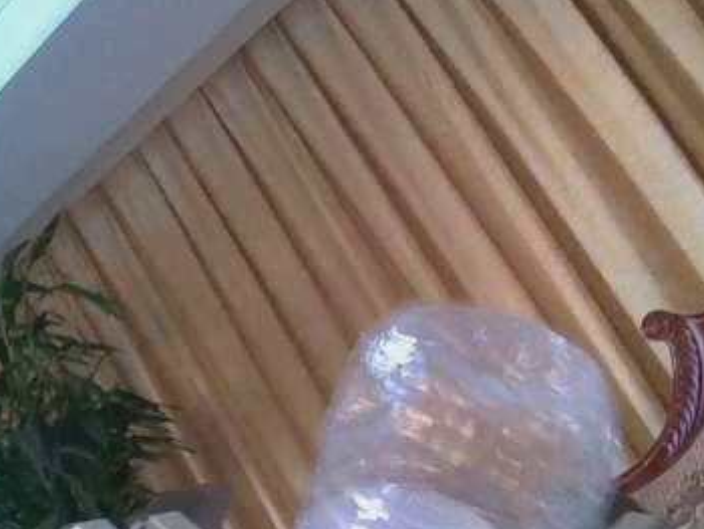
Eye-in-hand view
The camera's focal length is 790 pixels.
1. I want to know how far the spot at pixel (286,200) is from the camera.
2.577 metres
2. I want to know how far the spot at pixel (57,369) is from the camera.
2.278 metres
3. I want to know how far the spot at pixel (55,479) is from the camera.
2.049 metres
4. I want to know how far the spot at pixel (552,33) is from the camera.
2.219 metres
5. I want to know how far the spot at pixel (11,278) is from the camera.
2.227 metres
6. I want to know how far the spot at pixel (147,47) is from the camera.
2.230 metres
